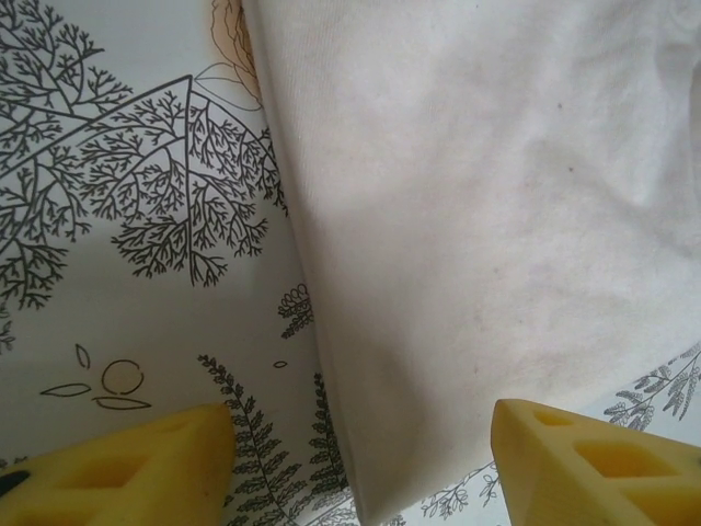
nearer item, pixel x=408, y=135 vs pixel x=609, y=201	pixel x=408, y=135
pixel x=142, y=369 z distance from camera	88 millimeters
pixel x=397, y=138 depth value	121 millimeters
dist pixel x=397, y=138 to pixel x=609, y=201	99 millimeters
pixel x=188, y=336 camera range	93 millimeters
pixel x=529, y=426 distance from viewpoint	76 millimeters
